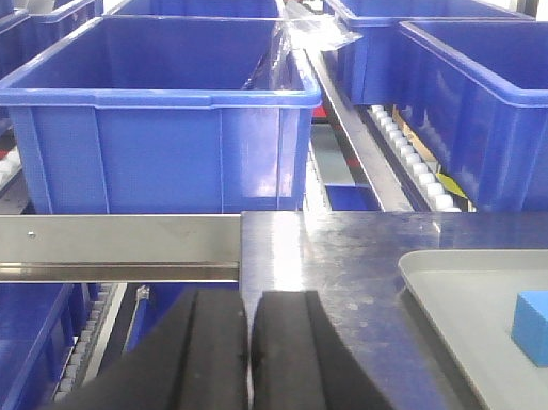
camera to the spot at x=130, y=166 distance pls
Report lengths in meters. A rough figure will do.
0.58
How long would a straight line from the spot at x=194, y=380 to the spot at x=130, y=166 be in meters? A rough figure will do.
0.53
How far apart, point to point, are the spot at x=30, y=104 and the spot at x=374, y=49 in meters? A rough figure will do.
0.68
